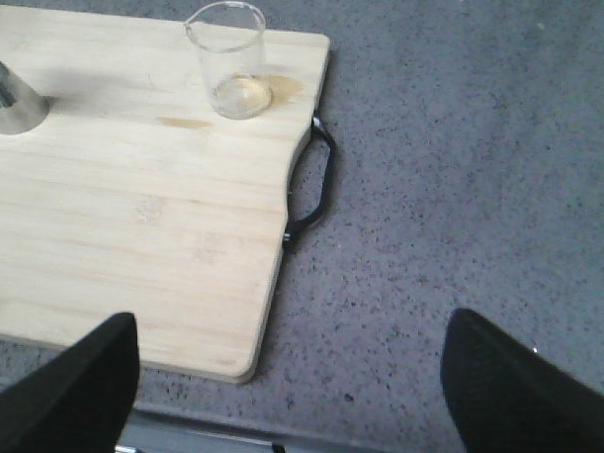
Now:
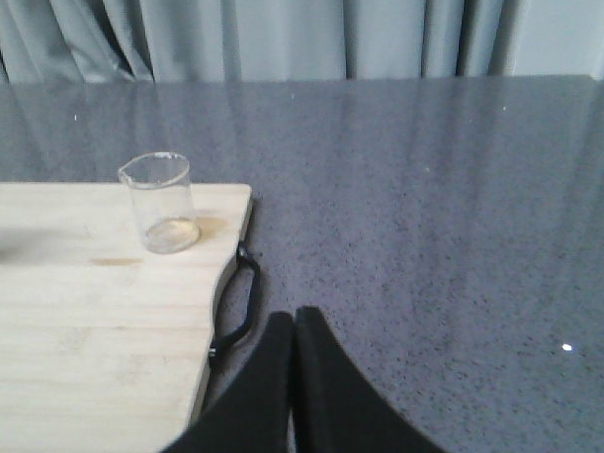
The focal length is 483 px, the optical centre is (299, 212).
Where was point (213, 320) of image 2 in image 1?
[286, 202]
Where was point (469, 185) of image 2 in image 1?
[587, 52]
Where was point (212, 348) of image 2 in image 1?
[286, 233]
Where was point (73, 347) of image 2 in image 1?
[150, 217]
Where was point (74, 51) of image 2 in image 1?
out of view
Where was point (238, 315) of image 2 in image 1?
[311, 193]
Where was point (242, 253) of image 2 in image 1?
[317, 124]
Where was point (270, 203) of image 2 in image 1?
[348, 58]
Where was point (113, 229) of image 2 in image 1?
[179, 82]
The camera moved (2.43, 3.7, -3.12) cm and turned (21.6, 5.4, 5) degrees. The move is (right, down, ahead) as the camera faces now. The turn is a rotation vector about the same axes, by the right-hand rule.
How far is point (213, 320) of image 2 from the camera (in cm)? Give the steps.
Same point in image 1: (286, 202)
Lens distortion: small
Corrected for the turn = (286, 202) rotated by (-21.6, -5.4, -5) degrees = (245, 396)
Disparity in y = 396 − 320 = 76 px
Pixels from centre = 396 − 212 = 184 px
Depth = (focal length × move down − pixels from centre × move ahead) / disparity = (483 × 3.7 − 184 × (-3.12)) / 76 = (1787.1 − (-574.08)) / 76 = 2361.18 / 76 = 31.1 cm
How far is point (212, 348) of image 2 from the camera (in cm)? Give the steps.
Same point in image 1: (286, 233)
Lens distortion: small
Corrected for the turn = (286, 233) rotated by (-21.6, -5.4, -5) degrees = (247, 432)
Disparity in y = 432 − 348 = 84 px
Pixels from centre = 432 − 212 = 220 px
Depth = (focal length × move down − pixels from centre × move ahead) / disparity = (483 × 3.7 − 220 × (-3.12)) / 84 = (1787.1 − (-686.4)) / 84 = 2473.5 / 84 = 29.4 cm
